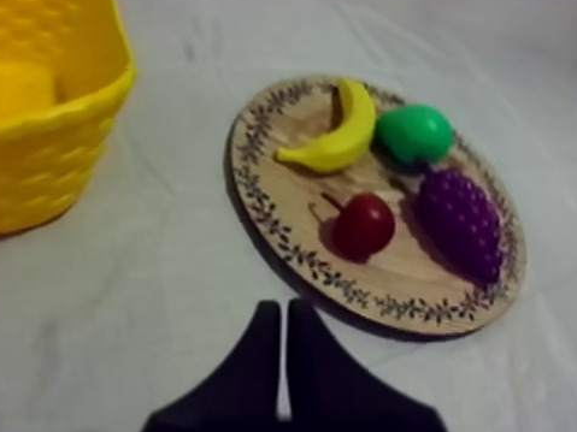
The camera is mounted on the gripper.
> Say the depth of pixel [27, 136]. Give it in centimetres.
22.1
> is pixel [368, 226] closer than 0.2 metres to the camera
nope
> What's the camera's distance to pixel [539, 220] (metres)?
0.516
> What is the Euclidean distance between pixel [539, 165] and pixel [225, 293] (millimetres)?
514
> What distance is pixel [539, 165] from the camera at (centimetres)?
60.6
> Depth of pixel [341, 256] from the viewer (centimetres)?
37.2
